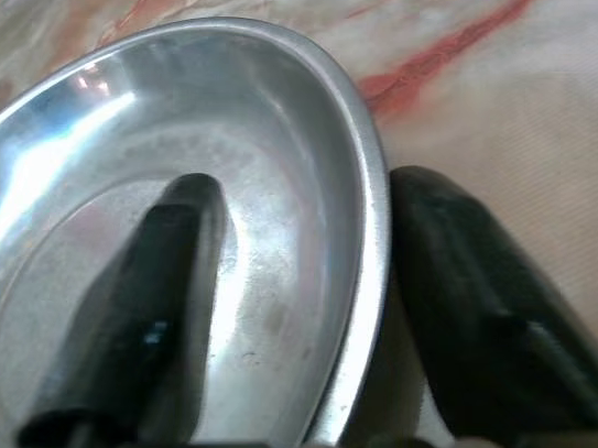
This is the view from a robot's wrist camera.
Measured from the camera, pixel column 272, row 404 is 104 mm away.
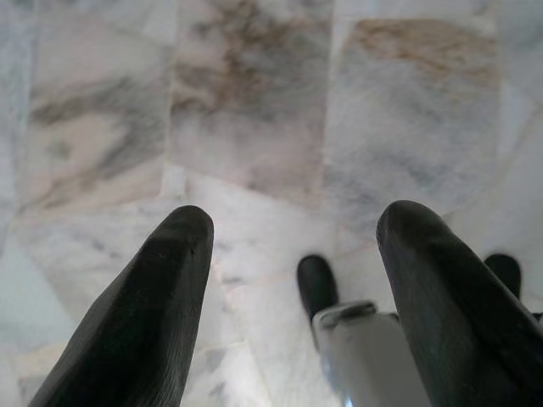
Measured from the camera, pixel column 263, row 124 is 652 mm away.
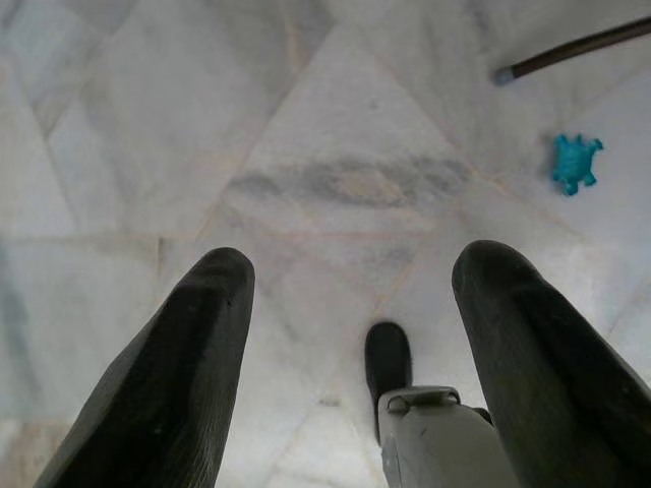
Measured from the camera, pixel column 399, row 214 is 651 mm away.
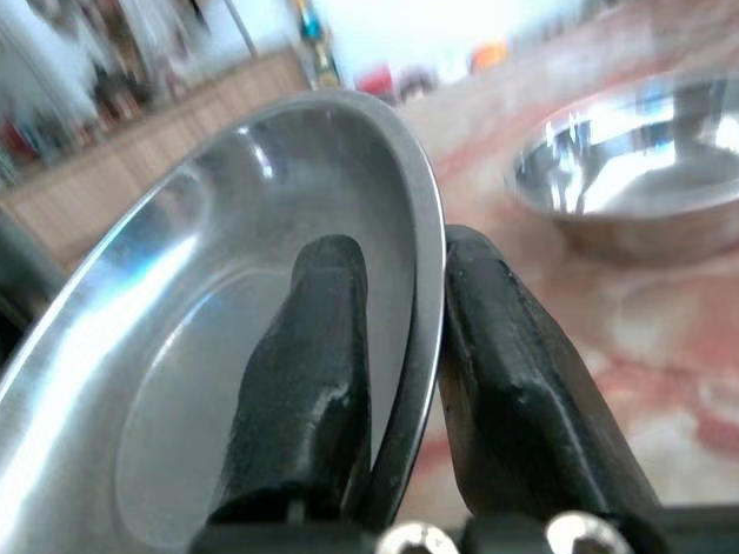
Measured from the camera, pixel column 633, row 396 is 179 mm away.
